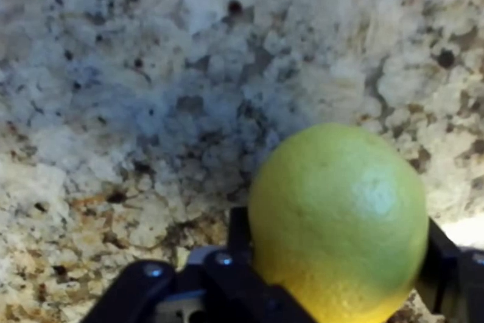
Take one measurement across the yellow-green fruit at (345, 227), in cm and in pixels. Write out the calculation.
Actual span ≈ 5.8 cm
Edge pixels: (264, 161), (414, 283)
Span in pixels = √((414 - 264)² + (283 - 161)²) = 193 px
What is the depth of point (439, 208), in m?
0.18
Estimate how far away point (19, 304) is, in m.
0.21
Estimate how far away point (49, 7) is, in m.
0.15
